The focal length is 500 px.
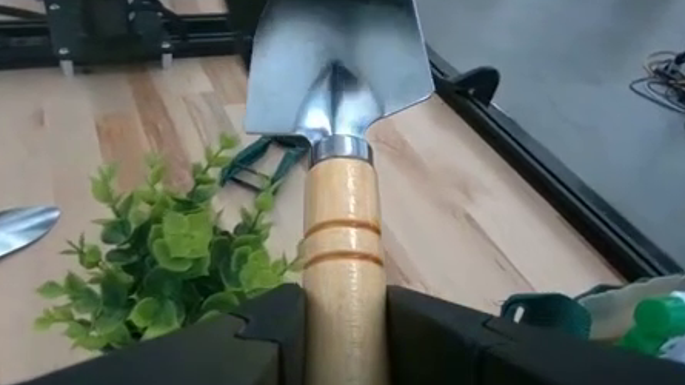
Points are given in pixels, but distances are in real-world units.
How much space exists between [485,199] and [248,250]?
0.356 m

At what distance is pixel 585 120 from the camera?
262.1cm

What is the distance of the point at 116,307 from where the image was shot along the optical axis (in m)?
0.201

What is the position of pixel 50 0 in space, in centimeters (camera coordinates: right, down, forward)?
(-34.3, -22.5, 57.0)

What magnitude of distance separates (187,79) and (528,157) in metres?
0.380

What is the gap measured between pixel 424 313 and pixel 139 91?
1.688 ft

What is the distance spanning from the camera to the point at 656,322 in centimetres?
19.6

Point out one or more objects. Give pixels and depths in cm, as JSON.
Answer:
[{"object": "wooden-handled trowel", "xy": [339, 127], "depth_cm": 13.3}]

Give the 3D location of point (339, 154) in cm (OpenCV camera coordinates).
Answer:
(-0.1, -0.9, 11.8)

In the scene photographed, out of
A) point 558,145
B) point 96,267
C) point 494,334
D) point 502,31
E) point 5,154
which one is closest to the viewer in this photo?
point 494,334

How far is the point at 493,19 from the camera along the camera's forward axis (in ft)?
11.250

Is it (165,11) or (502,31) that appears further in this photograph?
(502,31)

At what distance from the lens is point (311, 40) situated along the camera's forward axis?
0.146m

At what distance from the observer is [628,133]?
261.1 cm

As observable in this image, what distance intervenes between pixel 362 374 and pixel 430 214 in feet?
1.281

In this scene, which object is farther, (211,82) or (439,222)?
(211,82)

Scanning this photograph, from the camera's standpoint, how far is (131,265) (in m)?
0.200

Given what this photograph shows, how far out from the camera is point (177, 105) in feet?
1.695
